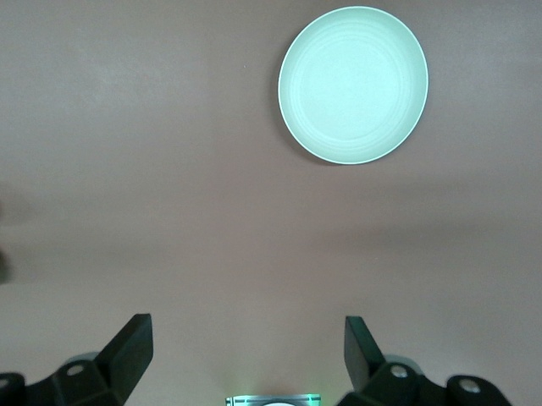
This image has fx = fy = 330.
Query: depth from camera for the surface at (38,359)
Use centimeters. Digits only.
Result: 64.4
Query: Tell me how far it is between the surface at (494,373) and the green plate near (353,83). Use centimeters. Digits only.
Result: 64.0
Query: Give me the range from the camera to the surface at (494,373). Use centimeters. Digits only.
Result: 65.7
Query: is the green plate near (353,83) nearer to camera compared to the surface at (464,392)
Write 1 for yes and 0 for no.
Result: 0
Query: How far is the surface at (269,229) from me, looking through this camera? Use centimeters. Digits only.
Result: 57.5
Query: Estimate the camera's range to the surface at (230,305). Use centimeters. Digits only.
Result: 61.4
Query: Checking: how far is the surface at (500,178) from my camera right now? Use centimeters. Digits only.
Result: 55.4
